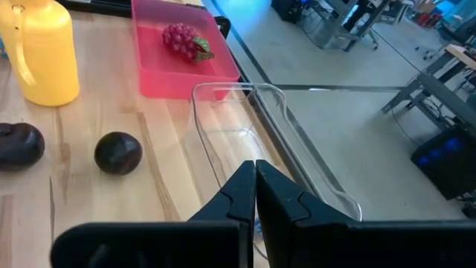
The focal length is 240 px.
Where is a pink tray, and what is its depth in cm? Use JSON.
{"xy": [171, 75], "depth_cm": 40.8}
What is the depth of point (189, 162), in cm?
38.7
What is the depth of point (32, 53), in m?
0.283
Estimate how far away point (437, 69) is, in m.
2.302
